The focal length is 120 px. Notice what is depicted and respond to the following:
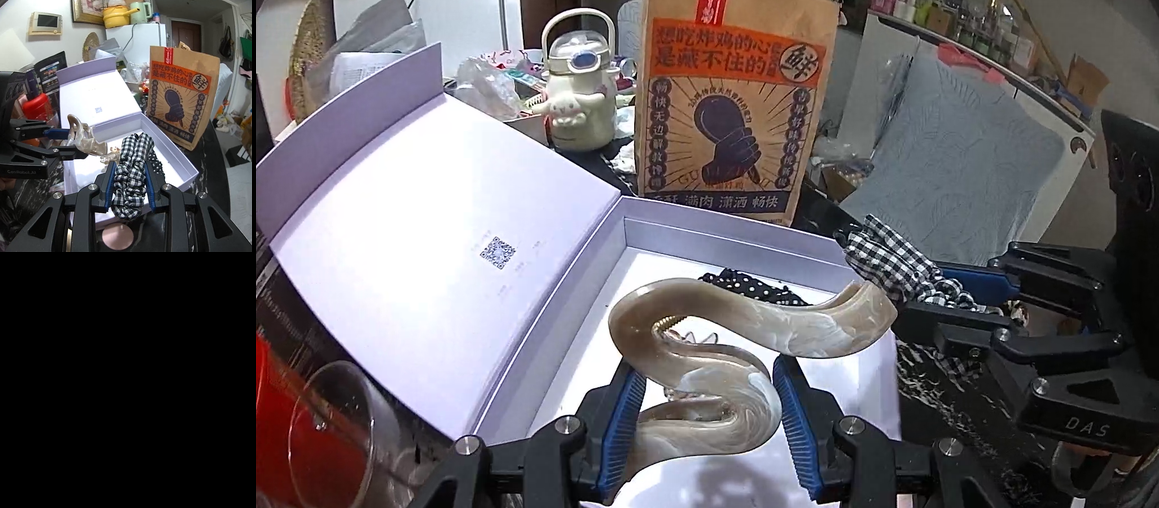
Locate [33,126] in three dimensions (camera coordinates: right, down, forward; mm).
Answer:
(-146, -2, 148)

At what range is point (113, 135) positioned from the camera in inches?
13.13

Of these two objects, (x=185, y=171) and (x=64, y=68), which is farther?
(x=64, y=68)

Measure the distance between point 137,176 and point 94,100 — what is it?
0.943 ft

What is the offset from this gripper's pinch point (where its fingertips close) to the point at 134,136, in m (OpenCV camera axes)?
(0.004, -0.032, 0.007)

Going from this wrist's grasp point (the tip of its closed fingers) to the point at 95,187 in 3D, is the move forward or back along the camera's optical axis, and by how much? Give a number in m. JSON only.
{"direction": "back", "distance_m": 0.052}

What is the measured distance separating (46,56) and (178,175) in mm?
772

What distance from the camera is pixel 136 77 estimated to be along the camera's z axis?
463 mm

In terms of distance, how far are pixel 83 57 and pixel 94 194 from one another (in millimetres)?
686

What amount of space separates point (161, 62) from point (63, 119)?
0.28 m

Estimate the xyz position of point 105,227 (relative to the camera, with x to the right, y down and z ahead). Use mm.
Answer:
(-38, 172, 147)

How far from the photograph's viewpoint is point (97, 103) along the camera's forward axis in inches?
13.09

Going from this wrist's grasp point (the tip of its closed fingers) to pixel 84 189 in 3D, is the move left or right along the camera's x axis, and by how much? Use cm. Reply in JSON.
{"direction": "left", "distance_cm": 3.5}

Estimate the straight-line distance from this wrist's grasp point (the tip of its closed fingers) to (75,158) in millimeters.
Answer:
72

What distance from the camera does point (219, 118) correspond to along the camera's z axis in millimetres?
1393

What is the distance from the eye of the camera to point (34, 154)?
101 mm

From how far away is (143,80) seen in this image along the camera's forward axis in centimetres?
50.9

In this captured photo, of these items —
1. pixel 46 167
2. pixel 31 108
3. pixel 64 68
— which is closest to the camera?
pixel 46 167

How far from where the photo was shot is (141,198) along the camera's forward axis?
87 millimetres

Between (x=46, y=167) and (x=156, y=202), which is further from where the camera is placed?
(x=46, y=167)

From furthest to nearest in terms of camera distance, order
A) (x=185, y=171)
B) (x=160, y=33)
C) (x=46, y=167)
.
(x=160, y=33)
(x=185, y=171)
(x=46, y=167)

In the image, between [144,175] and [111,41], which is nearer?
[144,175]

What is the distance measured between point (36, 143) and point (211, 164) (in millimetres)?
518

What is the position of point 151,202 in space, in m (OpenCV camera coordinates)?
(0.017, 0.052, 0.067)

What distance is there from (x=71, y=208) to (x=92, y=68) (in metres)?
0.43

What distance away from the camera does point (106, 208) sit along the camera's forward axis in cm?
6.2

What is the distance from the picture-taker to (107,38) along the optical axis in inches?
32.97
